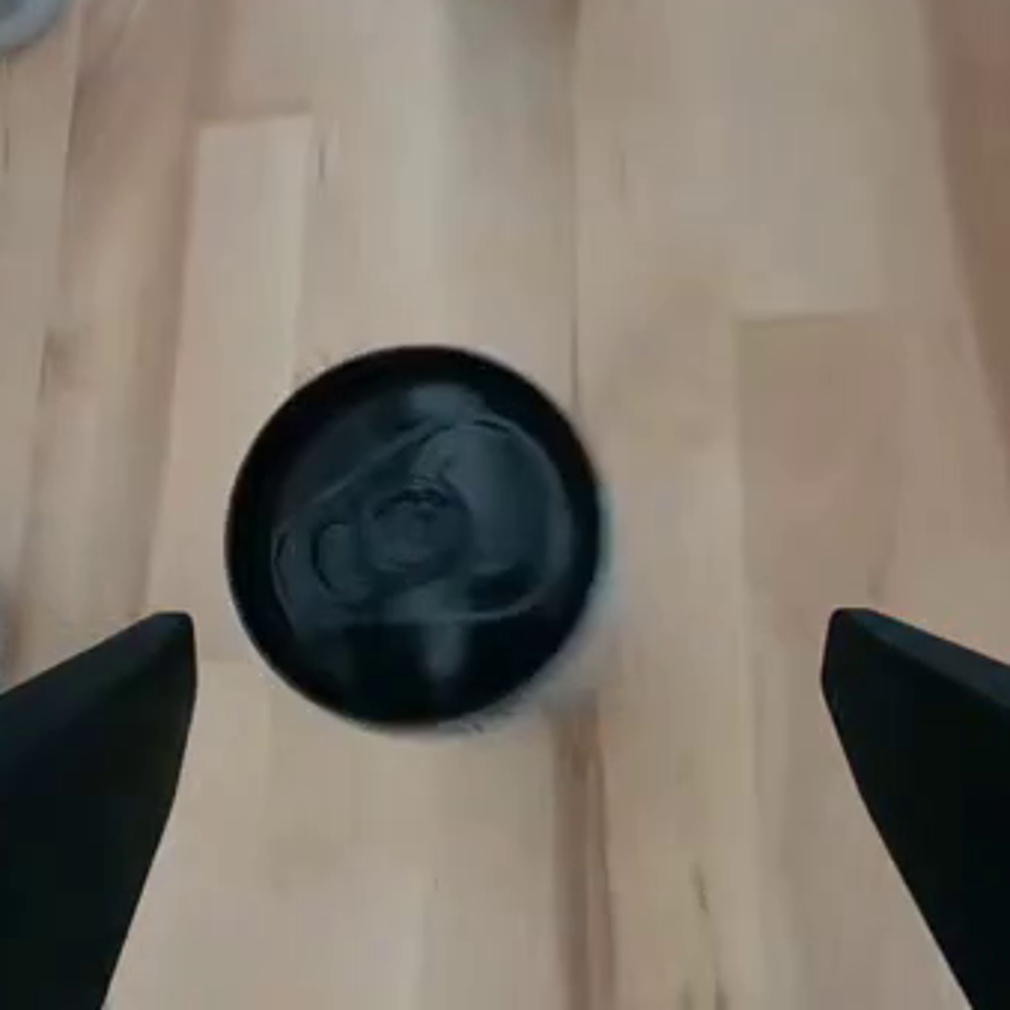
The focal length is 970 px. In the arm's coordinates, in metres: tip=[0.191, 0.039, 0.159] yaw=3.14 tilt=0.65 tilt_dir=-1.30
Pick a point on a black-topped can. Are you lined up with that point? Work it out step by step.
Black-topped can: at (415, 519)
Going straight down, the gripper lands at: (539, 658)
Error right in the image: about -0.016 m
Error up in the image: about 0.019 m
Image right, in the arm's axes = (cos(yaw), sin(yaw)) = (cos(3.14), sin(3.14)) = (-1.000, 0.002)
Image up, in the arm's axes = (-sin(yaw), cos(yaw)) = (-0.002, -1.000)
Move = error right * image right + error up * image up = -0.016 * (-1.000, 0.002) + 0.019 * (-0.002, -1.000) = (0.016, -0.019) m
New position = tip + move = (0.191, 0.039) + (0.016, -0.019) = (0.207, 0.020) m
Distance to move = sqrt(0.016^2 + (-0.019)^2) = 0.025 m
Lined up (within 0.02 m)? 0.025 >= 0.02, so no
